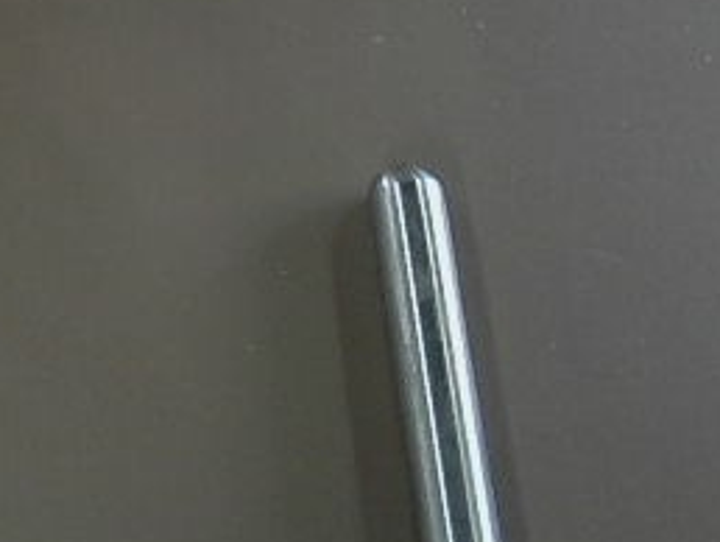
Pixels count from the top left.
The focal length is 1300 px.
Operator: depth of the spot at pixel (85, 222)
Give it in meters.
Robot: Approximately 0.406 meters.
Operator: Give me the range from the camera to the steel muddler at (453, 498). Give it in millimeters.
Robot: The camera is 398 millimeters from the steel muddler at (453, 498).
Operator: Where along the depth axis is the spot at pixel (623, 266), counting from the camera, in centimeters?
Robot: About 43.8 centimeters.
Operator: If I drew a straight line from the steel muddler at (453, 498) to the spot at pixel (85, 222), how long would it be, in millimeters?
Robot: roughly 139 millimeters
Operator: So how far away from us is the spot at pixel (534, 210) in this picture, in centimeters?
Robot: Its depth is about 43.5 centimeters.
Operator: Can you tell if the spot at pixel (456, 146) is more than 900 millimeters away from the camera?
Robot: no
